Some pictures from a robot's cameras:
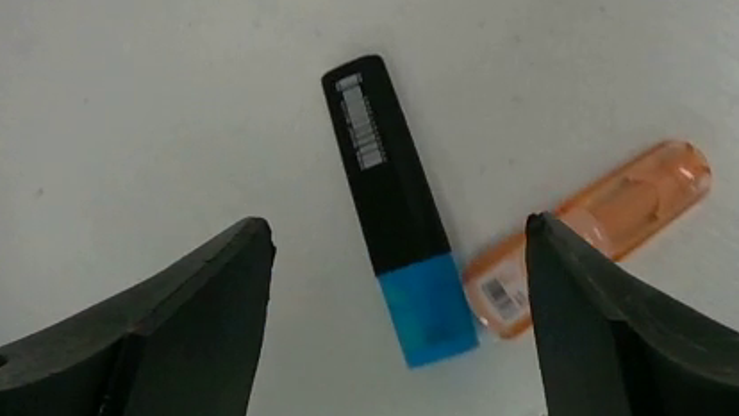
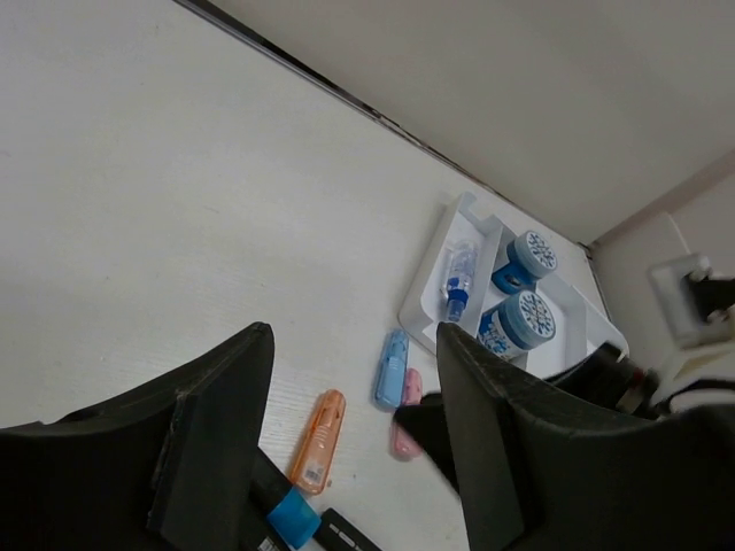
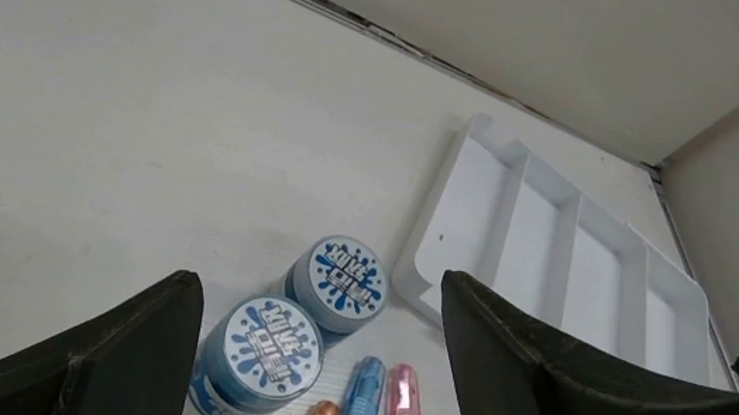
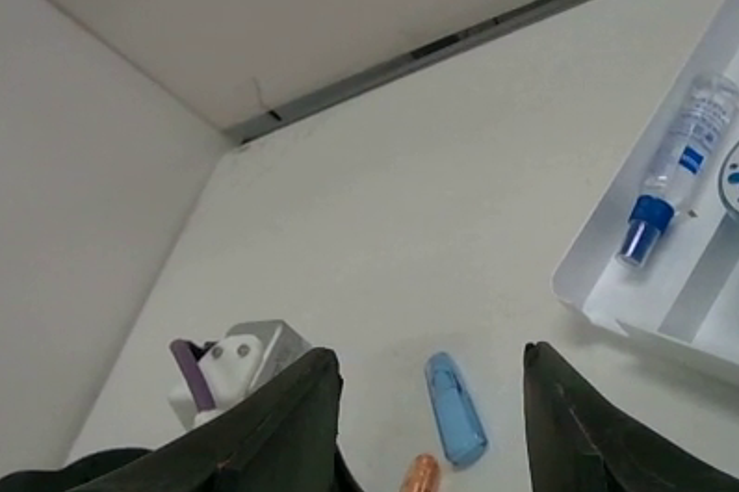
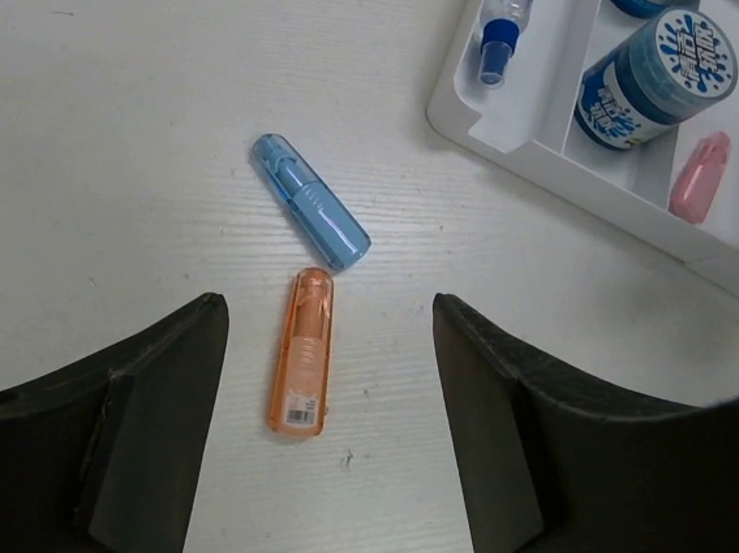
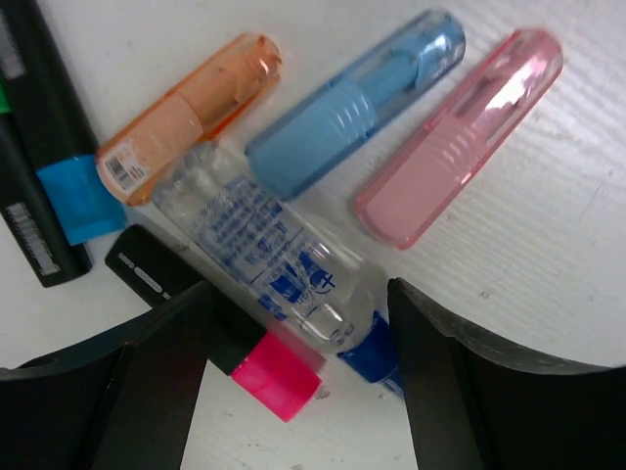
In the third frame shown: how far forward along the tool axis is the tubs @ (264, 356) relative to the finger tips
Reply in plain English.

Approximately 5.4 cm.

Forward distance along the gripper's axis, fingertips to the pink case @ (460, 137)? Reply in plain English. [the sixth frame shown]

2.6 cm or so.

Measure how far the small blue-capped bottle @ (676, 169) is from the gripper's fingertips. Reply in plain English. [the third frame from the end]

The small blue-capped bottle @ (676, 169) is 31.4 cm away.

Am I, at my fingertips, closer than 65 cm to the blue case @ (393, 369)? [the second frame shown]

yes

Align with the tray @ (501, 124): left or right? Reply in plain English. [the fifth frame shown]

Right!

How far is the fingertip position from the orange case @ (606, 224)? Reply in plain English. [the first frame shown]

The orange case @ (606, 224) is 8.7 cm away.

